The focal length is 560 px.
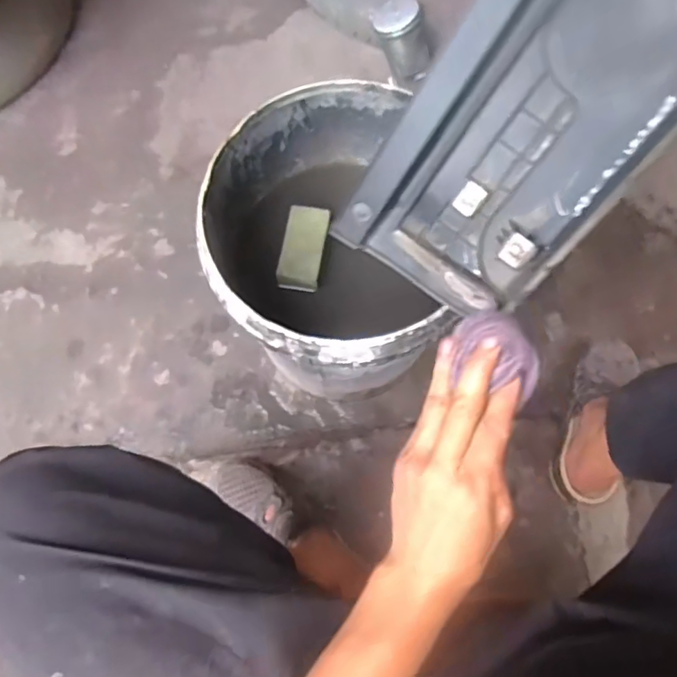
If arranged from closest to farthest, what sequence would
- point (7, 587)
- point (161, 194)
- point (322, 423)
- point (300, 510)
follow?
point (7, 587) → point (300, 510) → point (322, 423) → point (161, 194)

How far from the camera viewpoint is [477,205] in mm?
370

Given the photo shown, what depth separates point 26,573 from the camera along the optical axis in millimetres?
340

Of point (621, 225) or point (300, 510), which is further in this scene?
point (621, 225)

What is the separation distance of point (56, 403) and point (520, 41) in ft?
2.684

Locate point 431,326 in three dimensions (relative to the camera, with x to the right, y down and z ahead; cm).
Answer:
(8.9, -1.2, 52.9)

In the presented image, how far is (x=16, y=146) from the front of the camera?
1.001 m

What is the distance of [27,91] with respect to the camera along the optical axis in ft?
3.299

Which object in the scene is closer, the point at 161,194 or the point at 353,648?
the point at 353,648

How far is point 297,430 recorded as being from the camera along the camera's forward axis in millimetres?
841

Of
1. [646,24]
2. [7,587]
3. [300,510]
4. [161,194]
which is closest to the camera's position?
[646,24]

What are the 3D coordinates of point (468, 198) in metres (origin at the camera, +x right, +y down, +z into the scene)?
(0.086, -0.092, 0.368)

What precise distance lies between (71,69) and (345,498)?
2.954 feet

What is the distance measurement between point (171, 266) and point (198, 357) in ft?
0.566

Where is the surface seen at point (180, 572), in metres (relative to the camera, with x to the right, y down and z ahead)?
(-0.106, 0.156, 0.371)

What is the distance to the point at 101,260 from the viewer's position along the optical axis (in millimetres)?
934

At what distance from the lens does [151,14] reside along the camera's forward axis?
107.2 centimetres

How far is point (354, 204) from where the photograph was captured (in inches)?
15.32

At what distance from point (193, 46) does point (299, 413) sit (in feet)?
2.412

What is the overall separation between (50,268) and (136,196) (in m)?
0.189

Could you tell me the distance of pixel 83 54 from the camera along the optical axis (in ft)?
3.371

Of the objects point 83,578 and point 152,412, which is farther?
point 152,412

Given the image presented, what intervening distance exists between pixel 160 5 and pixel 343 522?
3.337ft
